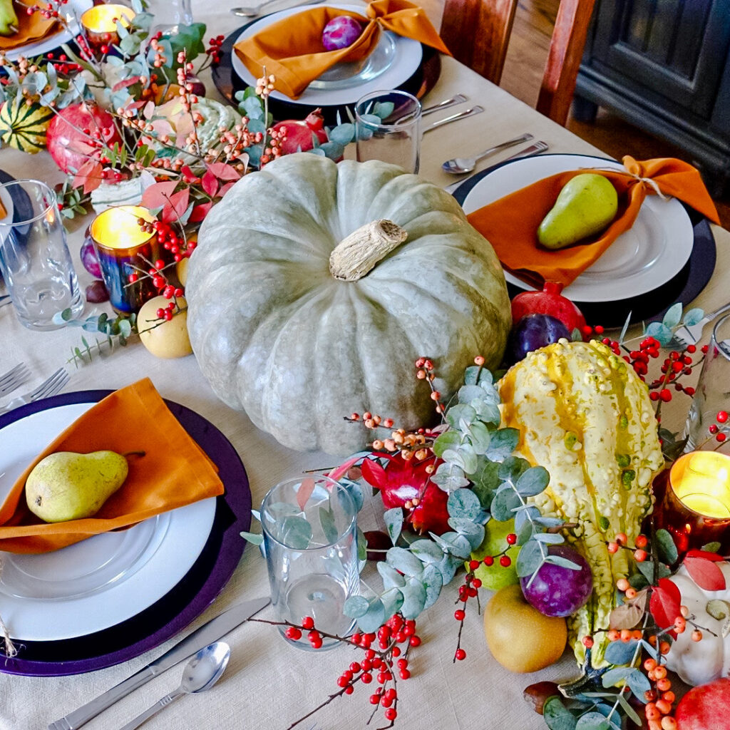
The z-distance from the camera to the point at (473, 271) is 107.0 cm.
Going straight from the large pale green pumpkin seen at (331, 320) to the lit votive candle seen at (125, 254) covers 24.7 cm.
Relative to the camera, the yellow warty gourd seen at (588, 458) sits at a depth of 95.1 cm.
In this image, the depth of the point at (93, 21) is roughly 152.1 cm.
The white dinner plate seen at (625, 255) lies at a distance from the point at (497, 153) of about 24.2 cm.
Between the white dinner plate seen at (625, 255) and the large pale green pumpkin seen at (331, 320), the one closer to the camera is the large pale green pumpkin.
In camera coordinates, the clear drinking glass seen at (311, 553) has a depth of 95.2 cm.
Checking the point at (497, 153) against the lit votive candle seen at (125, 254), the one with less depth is the lit votive candle seen at (125, 254).
